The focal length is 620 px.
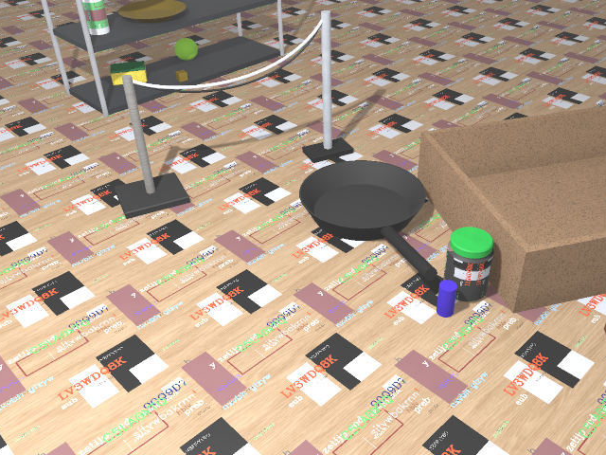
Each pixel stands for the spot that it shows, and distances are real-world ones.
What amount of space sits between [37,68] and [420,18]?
125.3 cm

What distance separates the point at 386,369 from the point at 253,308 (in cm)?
23.9

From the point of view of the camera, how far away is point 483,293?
3.204 feet

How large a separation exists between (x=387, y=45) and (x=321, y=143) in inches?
27.92

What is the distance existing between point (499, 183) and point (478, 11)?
118.8cm

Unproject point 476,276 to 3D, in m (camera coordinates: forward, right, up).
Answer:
(0.946, 0.267, -0.075)

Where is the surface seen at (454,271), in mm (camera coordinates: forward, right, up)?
(957, 235, -68)

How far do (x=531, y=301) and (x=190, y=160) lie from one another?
2.587 ft

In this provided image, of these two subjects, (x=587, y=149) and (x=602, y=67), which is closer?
(x=587, y=149)

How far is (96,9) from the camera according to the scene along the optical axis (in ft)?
5.007

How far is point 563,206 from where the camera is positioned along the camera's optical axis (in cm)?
118.7

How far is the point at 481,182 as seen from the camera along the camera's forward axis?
4.158ft

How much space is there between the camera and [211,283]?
104.5 cm

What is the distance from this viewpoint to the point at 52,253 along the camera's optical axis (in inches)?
44.52

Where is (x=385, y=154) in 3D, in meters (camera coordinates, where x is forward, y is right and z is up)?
(1.380, 0.185, 0.161)

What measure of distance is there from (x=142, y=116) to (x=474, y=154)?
2.722ft

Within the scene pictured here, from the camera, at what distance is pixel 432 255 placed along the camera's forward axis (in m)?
1.083

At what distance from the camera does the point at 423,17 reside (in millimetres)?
2169

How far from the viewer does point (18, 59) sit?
193.3 centimetres
